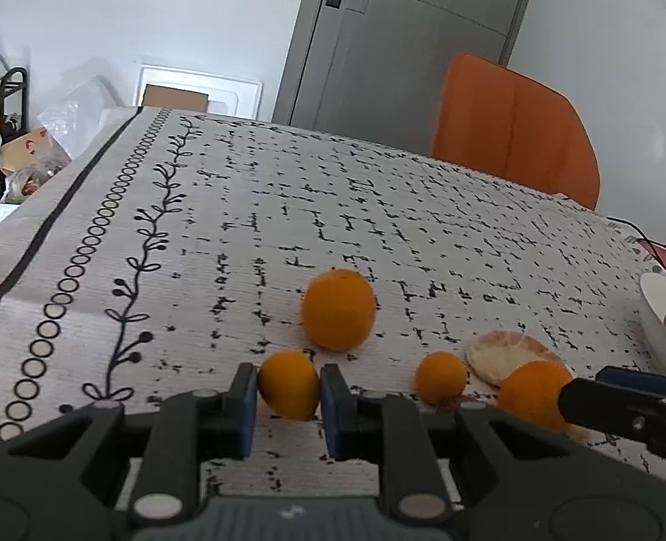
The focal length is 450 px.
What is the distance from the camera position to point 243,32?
1459mm

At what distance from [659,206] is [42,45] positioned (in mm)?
2119

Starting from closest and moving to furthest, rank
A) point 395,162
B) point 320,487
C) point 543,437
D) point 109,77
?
point 543,437 → point 320,487 → point 395,162 → point 109,77

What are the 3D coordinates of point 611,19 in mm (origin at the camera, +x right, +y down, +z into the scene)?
(937, -809, 1100)

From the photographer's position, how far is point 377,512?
5.9 centimetres

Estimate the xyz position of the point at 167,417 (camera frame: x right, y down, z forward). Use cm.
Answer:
(-3.4, 3.1, 8.5)

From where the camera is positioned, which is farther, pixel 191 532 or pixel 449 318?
pixel 449 318

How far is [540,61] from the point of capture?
4.804 feet

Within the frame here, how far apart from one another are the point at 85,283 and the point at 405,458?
0.18m

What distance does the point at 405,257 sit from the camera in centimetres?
31.1

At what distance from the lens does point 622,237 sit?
0.56 m

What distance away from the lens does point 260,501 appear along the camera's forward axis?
0.197ft

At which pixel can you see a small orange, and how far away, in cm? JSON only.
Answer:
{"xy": [288, 385], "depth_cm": 13.3}

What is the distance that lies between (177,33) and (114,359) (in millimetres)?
1603

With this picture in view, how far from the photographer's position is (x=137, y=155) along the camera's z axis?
1.093 ft

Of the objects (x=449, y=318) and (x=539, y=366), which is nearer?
(x=539, y=366)

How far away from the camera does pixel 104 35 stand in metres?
1.34

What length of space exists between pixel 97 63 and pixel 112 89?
12.0cm
